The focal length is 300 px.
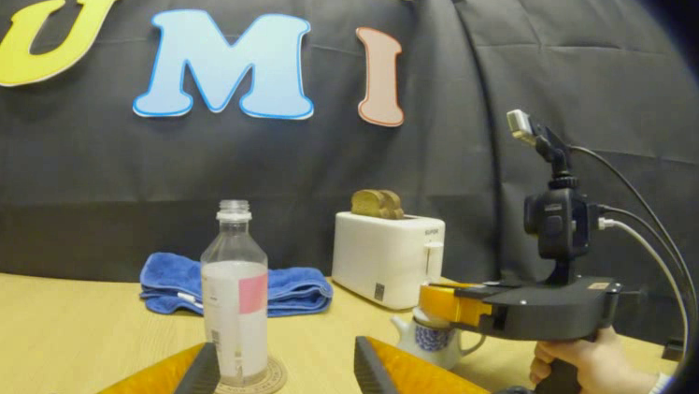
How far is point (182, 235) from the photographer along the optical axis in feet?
1.641

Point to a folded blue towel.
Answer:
[283,289]

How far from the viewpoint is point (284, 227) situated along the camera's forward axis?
1.957 ft

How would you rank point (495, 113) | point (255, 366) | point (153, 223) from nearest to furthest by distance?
point (255, 366) < point (153, 223) < point (495, 113)

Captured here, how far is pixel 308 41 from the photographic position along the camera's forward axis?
64.2cm

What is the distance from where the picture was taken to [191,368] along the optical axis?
0.092m

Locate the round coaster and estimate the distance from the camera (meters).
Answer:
(259, 388), 0.220 meters

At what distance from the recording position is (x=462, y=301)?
0.805 ft

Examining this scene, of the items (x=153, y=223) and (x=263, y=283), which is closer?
(x=263, y=283)

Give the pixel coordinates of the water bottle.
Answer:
[235, 308]

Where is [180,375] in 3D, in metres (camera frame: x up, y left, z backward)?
(-0.082, 0.063, -0.085)

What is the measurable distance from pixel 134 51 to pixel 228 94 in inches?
9.80

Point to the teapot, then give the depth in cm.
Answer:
(432, 337), 27.7 cm

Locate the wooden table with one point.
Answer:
[40,330]

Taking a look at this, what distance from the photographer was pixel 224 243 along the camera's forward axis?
0.232 metres

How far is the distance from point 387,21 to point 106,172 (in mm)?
902

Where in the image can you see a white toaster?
(388,257)

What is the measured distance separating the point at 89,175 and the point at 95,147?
0.065 meters

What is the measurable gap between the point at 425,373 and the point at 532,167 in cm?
82.6

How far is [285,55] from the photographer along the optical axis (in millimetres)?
599

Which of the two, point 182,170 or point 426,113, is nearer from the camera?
point 182,170

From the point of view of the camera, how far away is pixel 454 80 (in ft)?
2.861

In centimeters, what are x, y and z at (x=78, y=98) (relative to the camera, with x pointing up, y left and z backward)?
(24.8, 52.7, -38.4)
